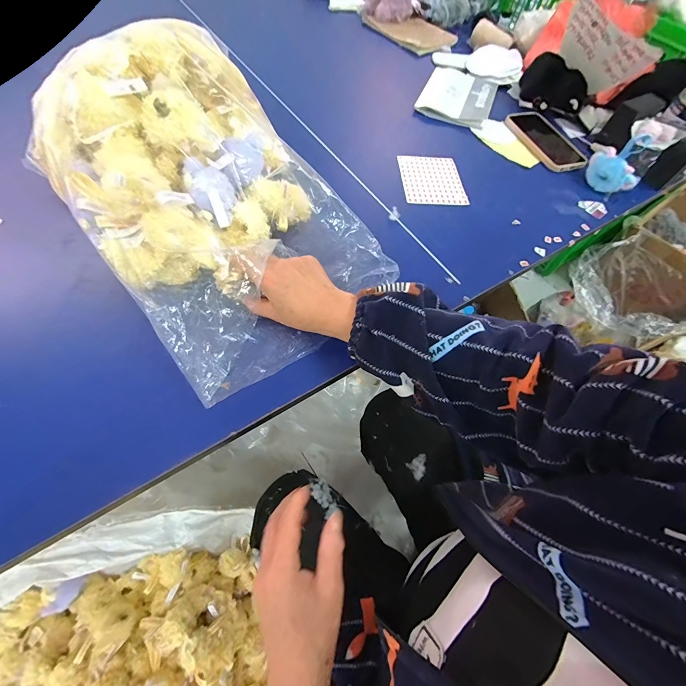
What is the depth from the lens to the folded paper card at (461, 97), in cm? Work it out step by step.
Opposite edges: (423, 87), (490, 109)
Actual size across the view ≈ 14.7 cm
Size in the image = √((490 - 423)² + (109 - 87)²) = 71 px
Focal length ≈ 320 px
Distance from the camera = focal length · actual size / size in the image = 320 · 14.7 / 71 = 66.3 cm
